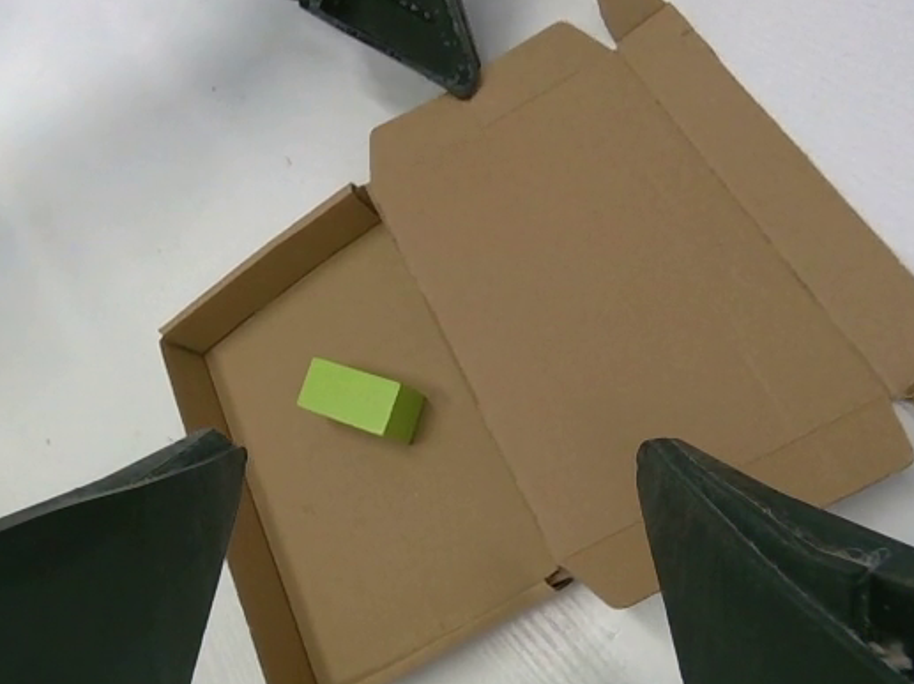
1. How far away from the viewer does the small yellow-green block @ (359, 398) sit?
306 mm
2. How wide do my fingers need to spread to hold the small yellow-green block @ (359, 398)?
25 mm
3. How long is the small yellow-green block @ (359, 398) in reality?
56 mm
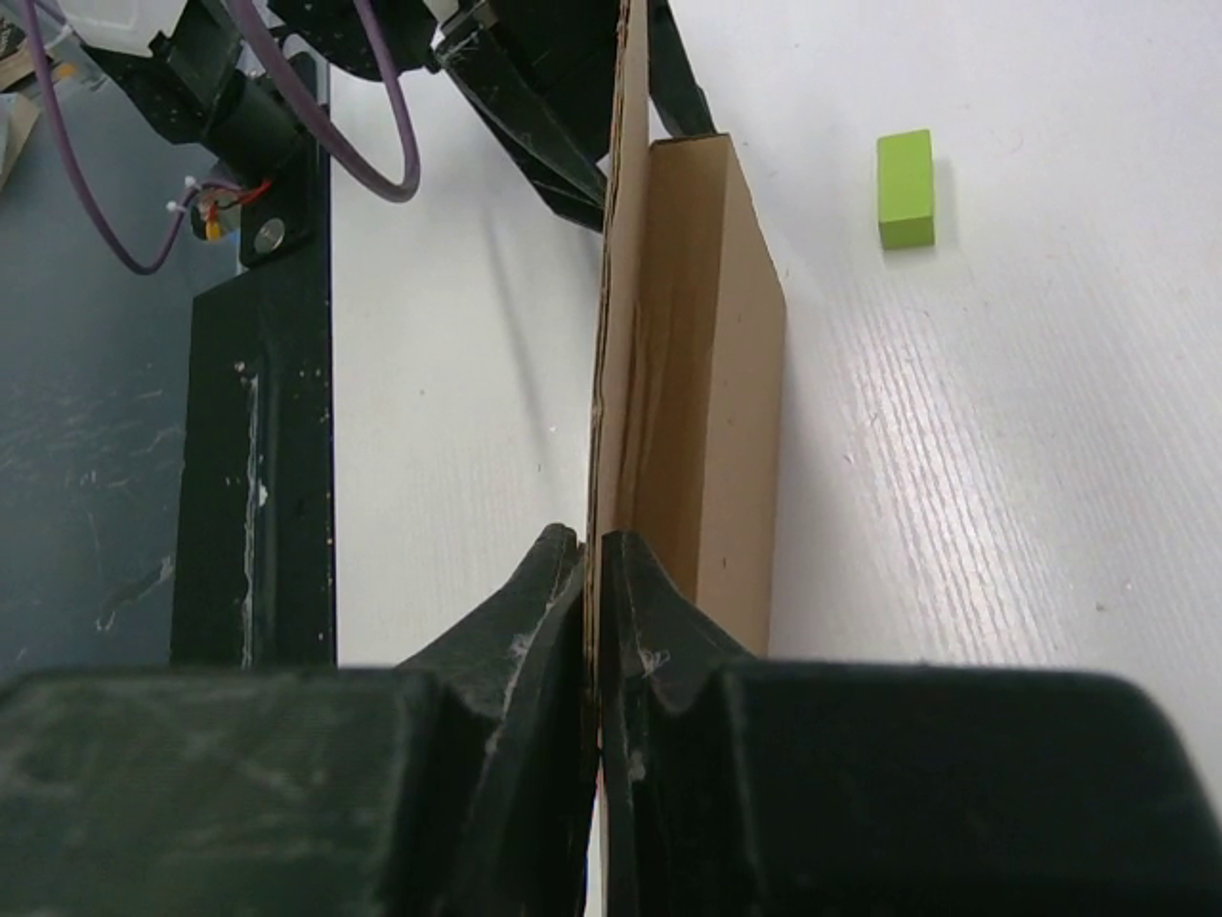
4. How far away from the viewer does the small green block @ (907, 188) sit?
355 mm
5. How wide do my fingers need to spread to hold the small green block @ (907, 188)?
25 mm
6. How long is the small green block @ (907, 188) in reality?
56 mm
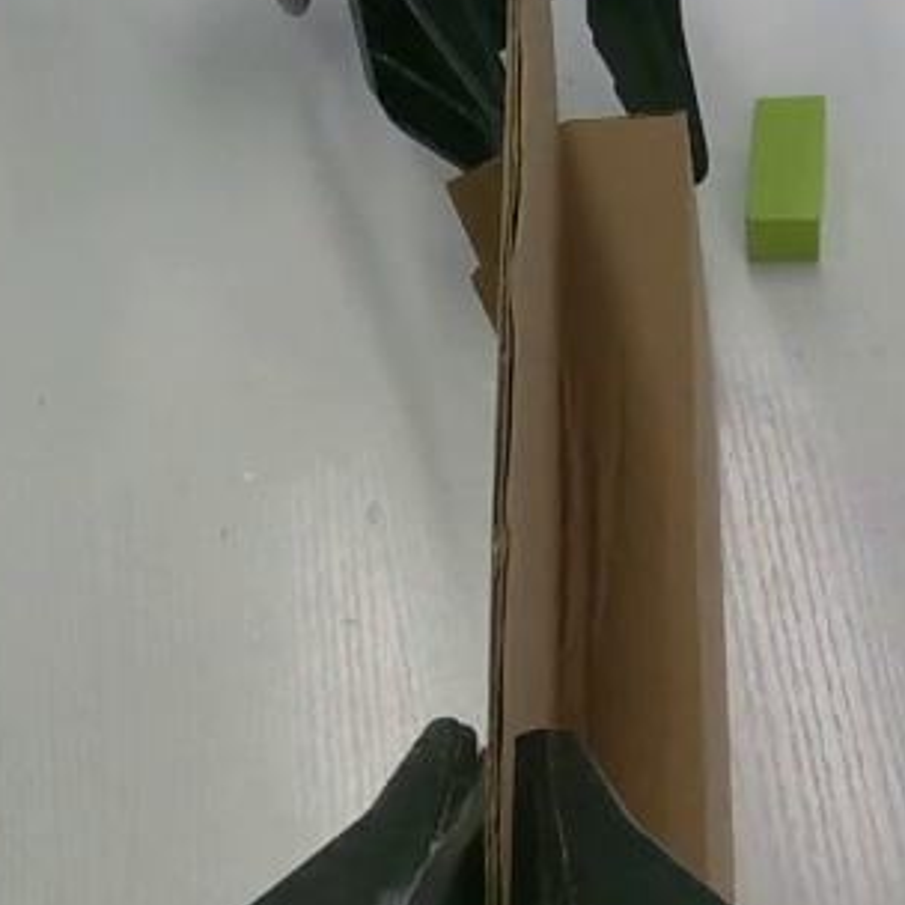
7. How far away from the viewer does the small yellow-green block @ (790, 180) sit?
392 mm
